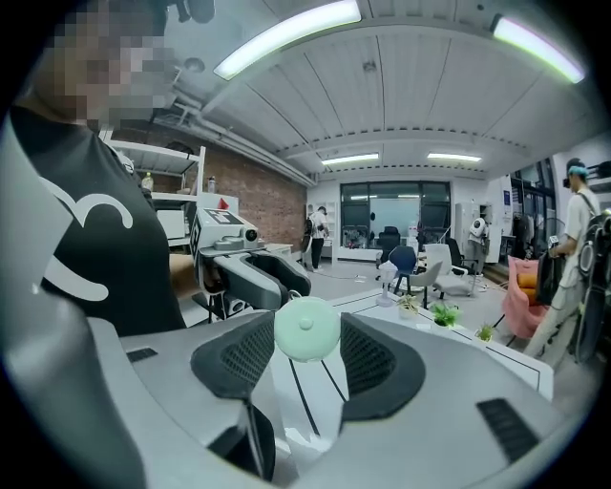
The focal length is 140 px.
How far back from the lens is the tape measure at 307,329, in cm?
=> about 9.3 centimetres
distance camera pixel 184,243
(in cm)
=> about 119.4 centimetres
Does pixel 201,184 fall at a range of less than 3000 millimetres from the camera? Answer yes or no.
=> yes
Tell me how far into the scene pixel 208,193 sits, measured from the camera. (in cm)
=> about 141.5 centimetres
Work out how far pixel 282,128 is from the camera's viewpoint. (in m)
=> about 2.224 metres
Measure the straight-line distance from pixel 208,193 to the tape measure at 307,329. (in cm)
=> about 185.3 centimetres
